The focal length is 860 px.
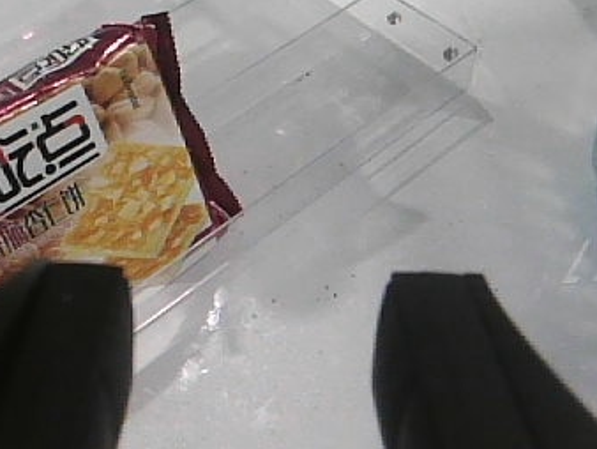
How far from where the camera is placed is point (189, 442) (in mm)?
382

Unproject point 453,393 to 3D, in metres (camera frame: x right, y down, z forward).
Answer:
(0.015, 0.017, 0.091)

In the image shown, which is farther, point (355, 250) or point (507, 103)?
point (507, 103)

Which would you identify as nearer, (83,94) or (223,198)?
(83,94)

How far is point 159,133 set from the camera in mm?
374

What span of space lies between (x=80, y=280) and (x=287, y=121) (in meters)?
0.386

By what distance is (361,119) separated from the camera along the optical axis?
0.493 metres

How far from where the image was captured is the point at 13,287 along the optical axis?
4.19 inches

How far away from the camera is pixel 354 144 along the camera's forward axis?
482mm

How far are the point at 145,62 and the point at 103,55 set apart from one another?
0.74 inches

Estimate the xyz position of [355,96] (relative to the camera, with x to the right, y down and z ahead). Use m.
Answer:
(0.034, -0.075, 0.505)

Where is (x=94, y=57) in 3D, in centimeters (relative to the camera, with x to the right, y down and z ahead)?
(-8.3, -6.8, 34.5)

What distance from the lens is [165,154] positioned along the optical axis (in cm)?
38.0

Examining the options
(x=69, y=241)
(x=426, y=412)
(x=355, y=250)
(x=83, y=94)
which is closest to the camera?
(x=426, y=412)

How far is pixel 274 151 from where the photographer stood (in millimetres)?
479

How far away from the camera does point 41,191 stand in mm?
346

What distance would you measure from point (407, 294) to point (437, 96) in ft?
1.338

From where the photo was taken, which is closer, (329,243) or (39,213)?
(39,213)

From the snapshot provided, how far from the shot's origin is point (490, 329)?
0.339 ft

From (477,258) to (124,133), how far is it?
18.7 centimetres

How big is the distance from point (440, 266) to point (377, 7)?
19.9cm

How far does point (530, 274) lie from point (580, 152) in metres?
0.088

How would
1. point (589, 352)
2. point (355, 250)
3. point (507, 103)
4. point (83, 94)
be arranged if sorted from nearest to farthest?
point (83, 94)
point (589, 352)
point (355, 250)
point (507, 103)
